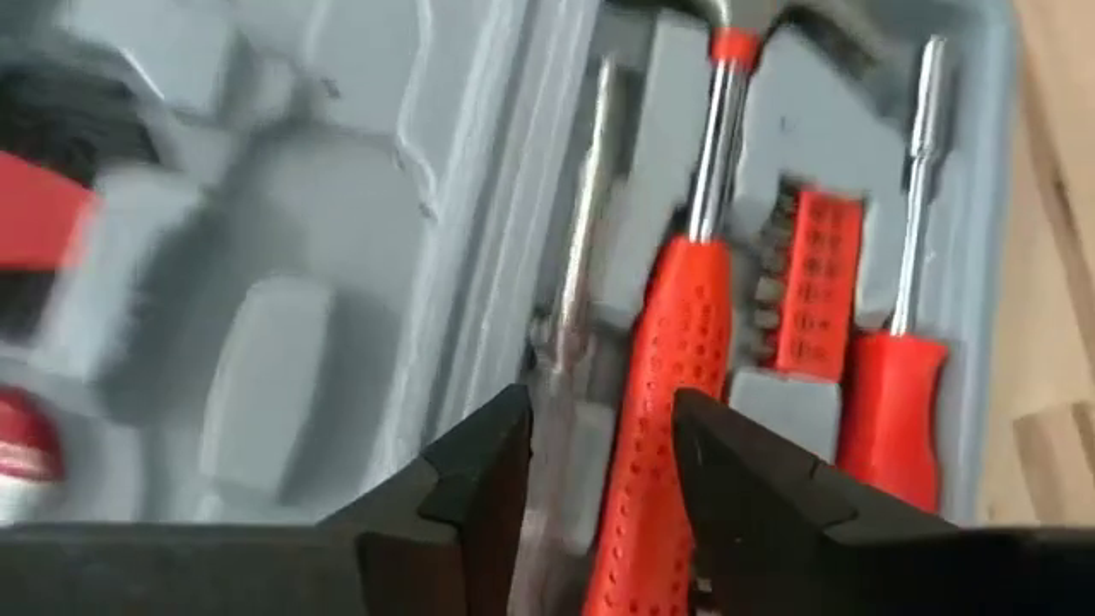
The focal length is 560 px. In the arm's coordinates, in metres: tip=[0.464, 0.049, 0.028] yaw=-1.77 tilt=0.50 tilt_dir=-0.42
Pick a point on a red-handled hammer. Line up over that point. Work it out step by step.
Red-handled hammer: pixel (685, 360)
Where the gripper would land: (588, 407)
Gap right in the image ≈ 0.021 m
Gap up in the image ≈ 0.010 m
Image right, in the arm's axes = (cos(yaw), sin(yaw)) = (cos(-1.77), sin(-1.77)) = (-0.198, -0.980)
Image up, in the arm's axes = (-sin(yaw), cos(yaw)) = (0.980, -0.198)
Move = gap right · image right + gap up · image up = 0.021 · (-0.198, -0.980) + 0.010 · (0.980, -0.198) = (0.006, -0.023) m
Goal = tip + move = (0.464, 0.049) + (0.006, -0.023) = (0.470, 0.026) m
Distance to move = √(0.006² + (-0.023)²) = 0.024 m
Lined up before the move (within 0.02 m)? 0.024 ≥ 0.02, so no
